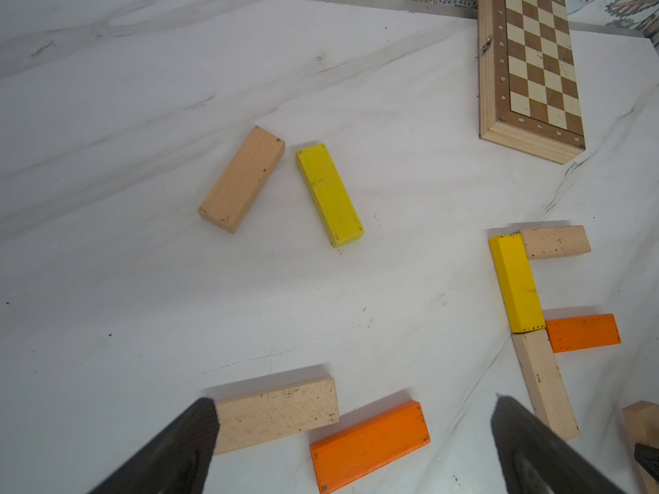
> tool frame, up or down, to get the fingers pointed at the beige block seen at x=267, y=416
down
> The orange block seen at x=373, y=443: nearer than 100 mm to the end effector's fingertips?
nope
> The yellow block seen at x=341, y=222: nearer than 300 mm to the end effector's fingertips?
yep
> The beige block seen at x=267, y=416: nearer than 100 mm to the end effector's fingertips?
nope
